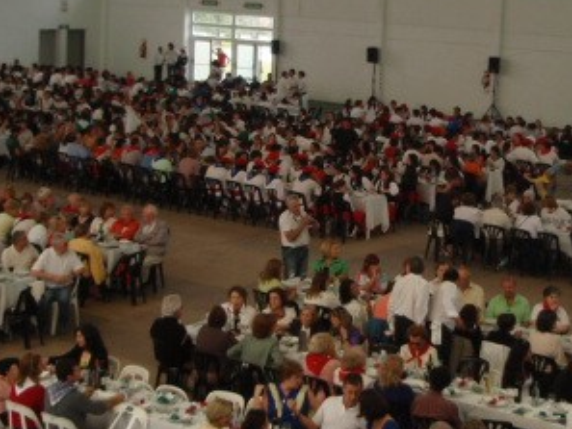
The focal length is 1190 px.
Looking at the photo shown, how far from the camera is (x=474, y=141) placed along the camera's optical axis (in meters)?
24.2

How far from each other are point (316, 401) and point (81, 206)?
6798 millimetres

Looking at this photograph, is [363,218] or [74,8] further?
[74,8]

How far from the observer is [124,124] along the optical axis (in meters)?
25.5

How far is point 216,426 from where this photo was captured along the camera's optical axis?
8.37 m

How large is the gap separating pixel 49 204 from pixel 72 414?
7108mm

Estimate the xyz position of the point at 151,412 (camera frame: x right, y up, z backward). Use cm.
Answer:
(-102, -151, -924)

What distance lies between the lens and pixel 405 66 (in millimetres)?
34382

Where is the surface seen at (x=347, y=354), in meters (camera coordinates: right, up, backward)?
(0.51, -1.15, -9.82)

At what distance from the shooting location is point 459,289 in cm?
1226

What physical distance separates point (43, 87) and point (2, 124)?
5.92m

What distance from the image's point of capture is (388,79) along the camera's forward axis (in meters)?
34.9

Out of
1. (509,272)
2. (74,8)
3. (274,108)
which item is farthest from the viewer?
(74,8)

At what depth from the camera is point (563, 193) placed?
79.7ft

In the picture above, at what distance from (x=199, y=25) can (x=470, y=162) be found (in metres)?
20.0

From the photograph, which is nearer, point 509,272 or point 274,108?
point 509,272

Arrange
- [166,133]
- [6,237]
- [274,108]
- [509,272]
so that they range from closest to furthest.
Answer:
[6,237] → [509,272] → [166,133] → [274,108]

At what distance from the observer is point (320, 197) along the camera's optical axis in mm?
19165

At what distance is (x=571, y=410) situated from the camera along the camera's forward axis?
8.55m

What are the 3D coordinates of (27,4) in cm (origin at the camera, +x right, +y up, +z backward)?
(-851, 694, -3968)

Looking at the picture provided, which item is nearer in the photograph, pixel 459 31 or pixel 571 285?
pixel 571 285

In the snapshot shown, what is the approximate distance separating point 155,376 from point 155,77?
25.7 m

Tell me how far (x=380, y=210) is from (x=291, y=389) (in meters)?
10.6
